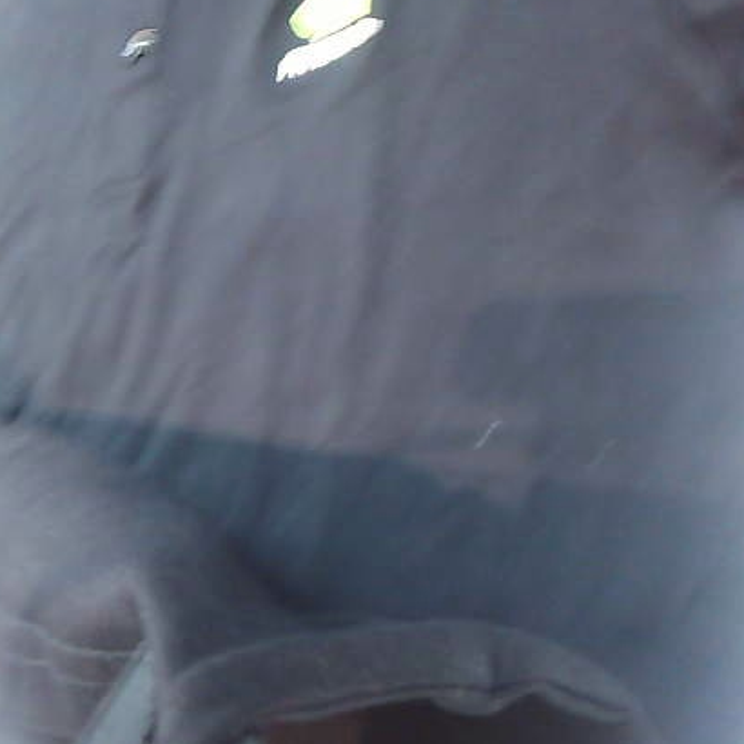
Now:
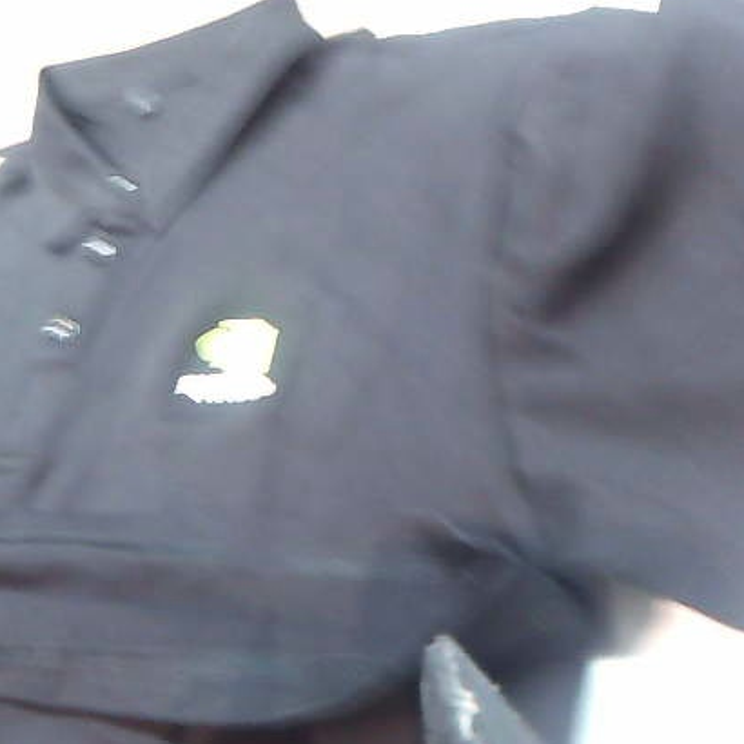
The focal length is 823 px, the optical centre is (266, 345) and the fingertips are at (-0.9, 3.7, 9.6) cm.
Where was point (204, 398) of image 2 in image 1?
[308, 68]
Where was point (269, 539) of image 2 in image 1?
[401, 184]
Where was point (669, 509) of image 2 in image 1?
out of view
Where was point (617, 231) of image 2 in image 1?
out of view
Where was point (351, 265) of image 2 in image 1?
out of view
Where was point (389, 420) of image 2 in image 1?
[517, 19]
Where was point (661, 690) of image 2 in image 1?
out of view
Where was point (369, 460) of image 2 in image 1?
[502, 69]
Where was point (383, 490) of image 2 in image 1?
[524, 97]
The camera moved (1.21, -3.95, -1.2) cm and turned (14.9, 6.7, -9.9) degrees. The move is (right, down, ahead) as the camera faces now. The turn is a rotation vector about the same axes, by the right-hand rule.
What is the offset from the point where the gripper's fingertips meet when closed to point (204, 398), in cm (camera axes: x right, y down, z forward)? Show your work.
Match in image 1: (308, 68)
Lens distortion: small
Corrected for the turn = (308, 68) rotated by (-14.9, -6.7, 9.9) degrees = (239, 294)
Shift in y = 294 - 398 = -104 px
Pixels from centre = 294 - 345 = -51 px
Depth = (focal length · move down - pixels from centre · move ahead) / shift = (823 · (-3.95) - (-51) · (-1.2)) / (-104) = (-3250.85 - 61.2) / (-104) = -3312.05 / (-104) = 31.8 cm
Right of the camera = (x - centre x) · depth / focal length = (204 - 266) · 31.8 / 823 = -2.4 cm
Down from the camera = (y - centre y) · depth / focal length = (398 - 345) · 31.8 / 823 = 2.0 cm
Offset = (right, down, depth) - fingertips = (-2.4, 2.0, 31.8) - (-0.9, 3.7, 9.6) = (-1.5, -1.7, 22.2) cm
Is that point where the fingertips would close? no
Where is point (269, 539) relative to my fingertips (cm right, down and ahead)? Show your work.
Match in image 1: (401, 184)
Lens distortion: small
Corrected for the turn = (401, 184) rotated by (-14.9, -6.7, 9.9) degrees = (309, 417)
Shift in y = 417 - 539 = -122 px
Pixels from centre = 417 - 345 = 72 px
Depth = (focal length · move down - pixels from centre · move ahead) / shift = (823 · (-3.95) - 72 · (-1.2)) / (-122) = (-3250.85 - (-86.4)) / (-122) = -3164.45 / (-122) = 25.9 cm
Right of the camera = (x - centre x) · depth / focal length = (269 - 266) · 25.9 / 823 = 0.1 cm
Down from the camera = (y - centre y) · depth / focal length = (539 - 345) · 25.9 / 823 = 6.1 cm
Offset = (right, down, depth) - fingertips = (0.1, 6.1, 25.9) - (-0.9, 3.7, 9.6) = (1.0, 2.4, 16.3) cm
Is that point where the fingertips would close? no
